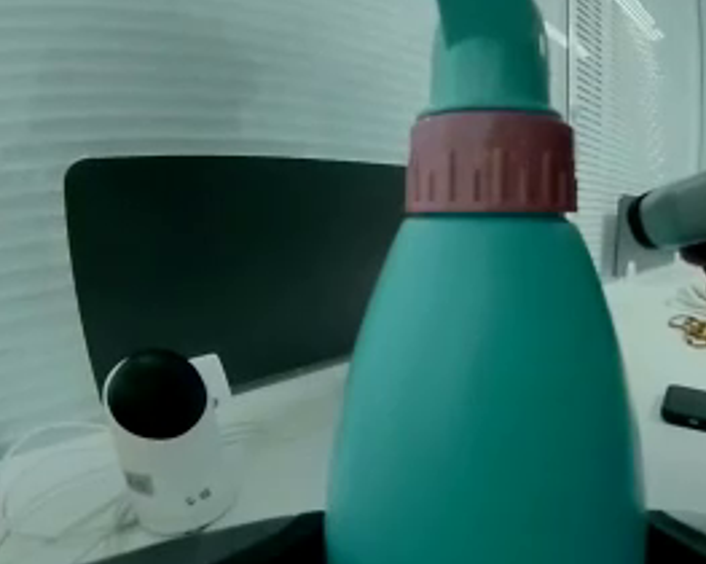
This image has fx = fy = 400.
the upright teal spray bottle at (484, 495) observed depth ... 1.9in
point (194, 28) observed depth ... 17.0in
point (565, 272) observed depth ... 2.1in
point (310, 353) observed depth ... 19.8in
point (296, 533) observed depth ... 2.6in
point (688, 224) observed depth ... 4.6in
